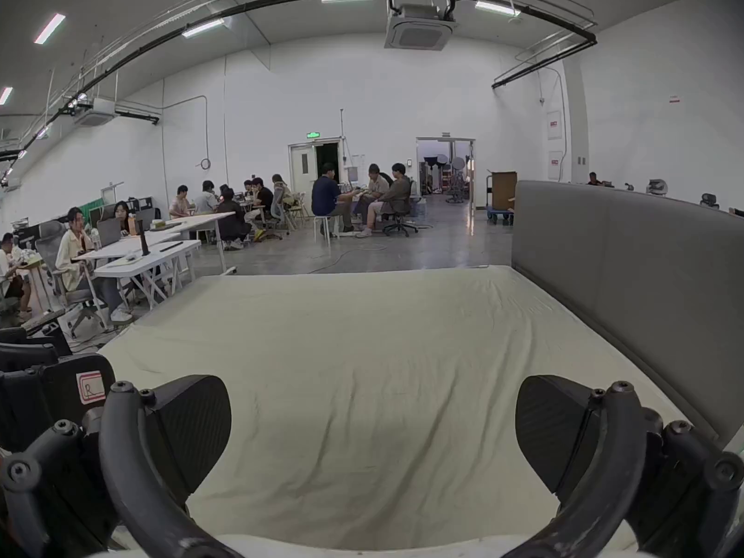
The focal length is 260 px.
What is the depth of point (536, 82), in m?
6.105
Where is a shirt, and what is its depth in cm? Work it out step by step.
Position in the image: (324, 192)
Edge pixels: (325, 215), (326, 175)
Size in pixels = √((326 − 325)² + (215 − 175)²) = 40 px
Physical size ≈ 62.9 cm
Depth = focal length × physical size ÷ size in pixels = 260 × 62.9 ÷ 40 = 408.9 cm
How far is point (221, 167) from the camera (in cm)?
660.7
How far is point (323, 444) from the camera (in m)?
0.464
